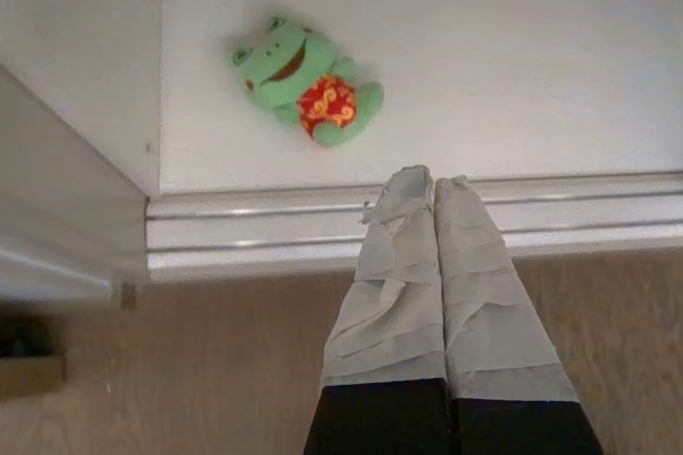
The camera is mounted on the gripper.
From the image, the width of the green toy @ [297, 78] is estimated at 11.6cm.
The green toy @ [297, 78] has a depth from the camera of 72.6cm.
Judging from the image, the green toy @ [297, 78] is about 17.0cm long.
